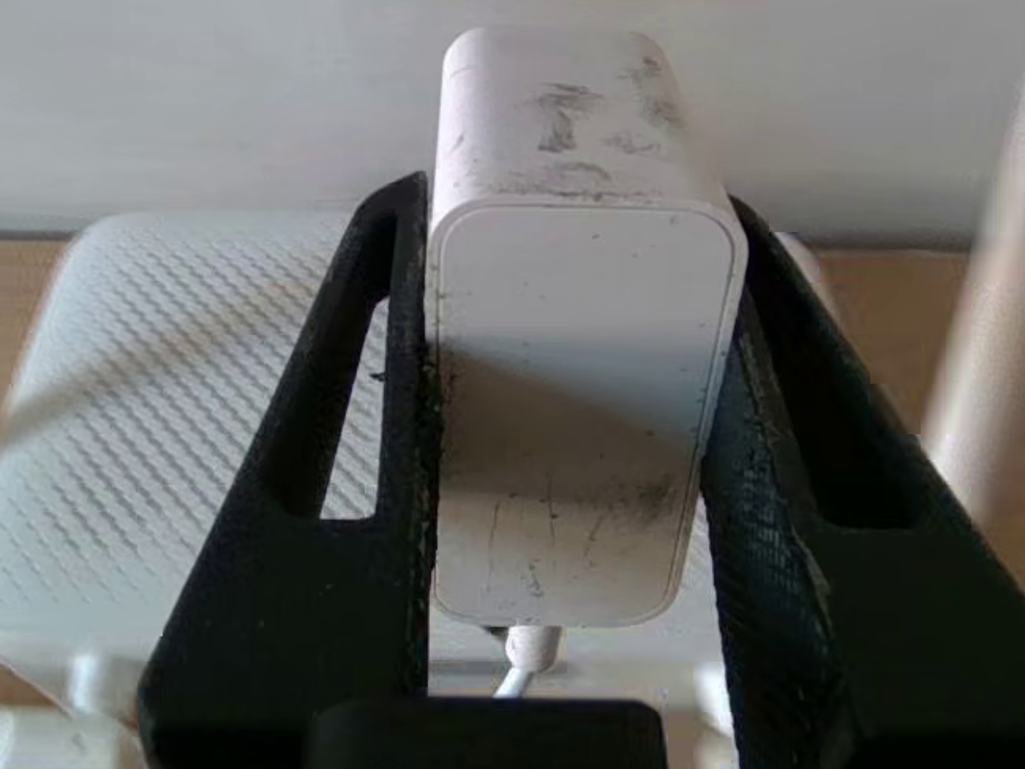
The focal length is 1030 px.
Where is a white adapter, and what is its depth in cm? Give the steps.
Pixel: (588, 242)
Edges: (430, 323), (731, 331)
Apparent span = sqrt((731 - 430)**2 + (331 - 323)**2) = 301 px
True span ~ 2.8 cm
Distance = focal length * true span / apparent span = 1030 * 2.8 / 301 = 9.6 cm
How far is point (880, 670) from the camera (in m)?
0.063
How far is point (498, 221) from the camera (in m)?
0.091
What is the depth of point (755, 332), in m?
0.094
